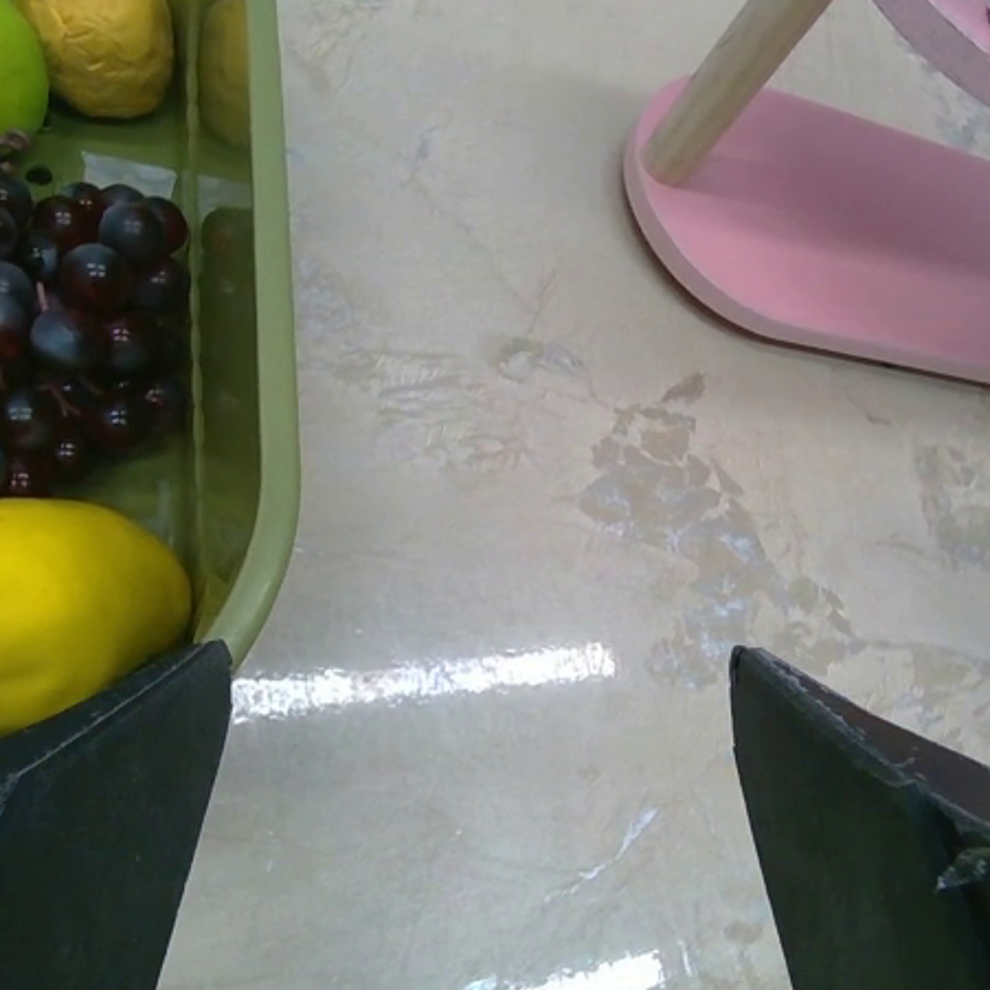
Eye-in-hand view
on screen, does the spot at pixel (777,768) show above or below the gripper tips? below
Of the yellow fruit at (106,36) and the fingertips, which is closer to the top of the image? the yellow fruit at (106,36)
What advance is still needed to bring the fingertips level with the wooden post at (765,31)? approx. 33.8 cm
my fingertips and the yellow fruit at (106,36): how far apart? approx. 30.4 cm
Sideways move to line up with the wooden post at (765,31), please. right: 12.0 cm
